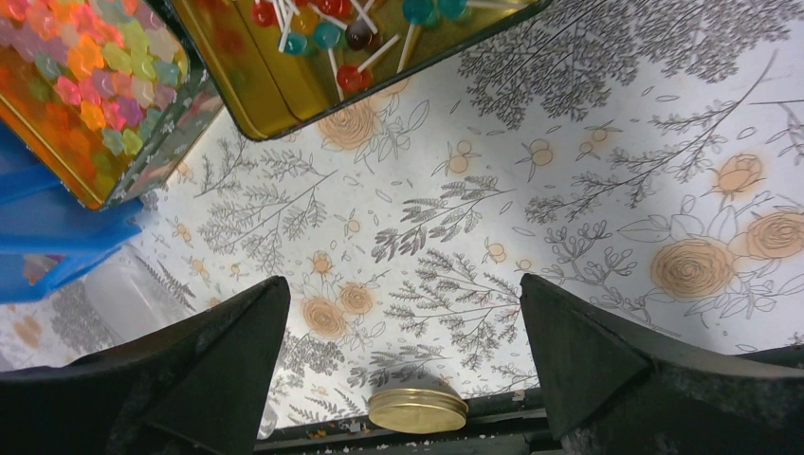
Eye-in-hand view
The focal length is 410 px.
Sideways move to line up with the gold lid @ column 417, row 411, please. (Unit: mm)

10 millimetres right

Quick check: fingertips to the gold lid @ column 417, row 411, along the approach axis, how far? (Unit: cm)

2.0 centimetres

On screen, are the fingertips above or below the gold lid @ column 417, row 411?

above

